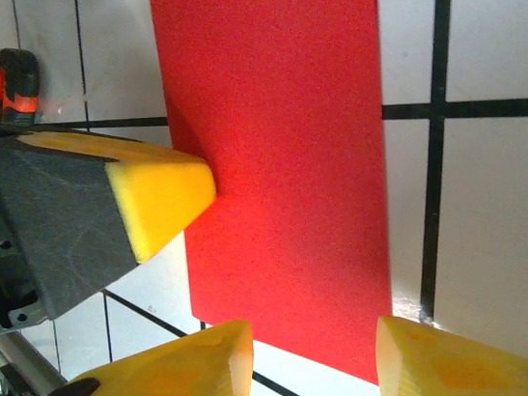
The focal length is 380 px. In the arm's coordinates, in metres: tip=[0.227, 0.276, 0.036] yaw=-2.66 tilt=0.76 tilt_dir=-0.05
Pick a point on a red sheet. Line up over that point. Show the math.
Red sheet: at (267, 46)
Spot straight below the gripper: (367, 306)
Gap right in the picture: about -0.034 m
Gap up in the picture: about 0.080 m
Picture right, in the arm's axes = (cos(yaw), sin(yaw)) = (cos(-2.66), sin(-2.66)) = (-0.886, -0.463)
Picture up, in the arm's axes = (-sin(yaw), cos(yaw)) = (0.463, -0.886)
Move = gap right * picture right + gap up * picture up = -0.034 * (-0.886, -0.463) + 0.080 * (0.463, -0.886) = (0.067, -0.055) m
Goal = tip + move = (0.227, 0.276) + (0.067, -0.055) = (0.294, 0.221) m
Distance to move = sqrt(0.067^2 + (-0.055)^2) = 0.087 m
Lined up before the move (within 0.02 m)? 0.087 >= 0.02, so no
